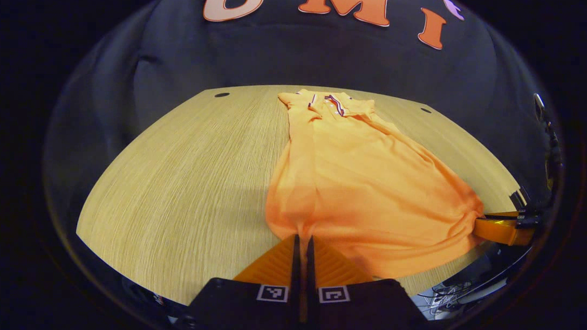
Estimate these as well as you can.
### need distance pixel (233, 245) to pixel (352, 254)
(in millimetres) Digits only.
113

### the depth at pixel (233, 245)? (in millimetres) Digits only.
143

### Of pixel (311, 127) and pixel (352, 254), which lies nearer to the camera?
pixel (352, 254)

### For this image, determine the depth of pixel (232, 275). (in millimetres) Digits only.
117

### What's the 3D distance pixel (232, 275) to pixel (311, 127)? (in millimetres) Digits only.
295

